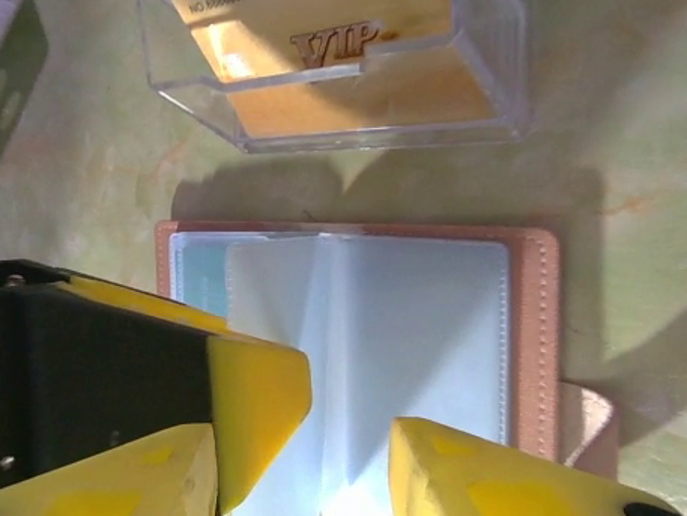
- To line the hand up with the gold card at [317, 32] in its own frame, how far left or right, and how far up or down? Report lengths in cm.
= 0.6 right, 5.1 up
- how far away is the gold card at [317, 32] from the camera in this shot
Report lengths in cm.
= 16.2
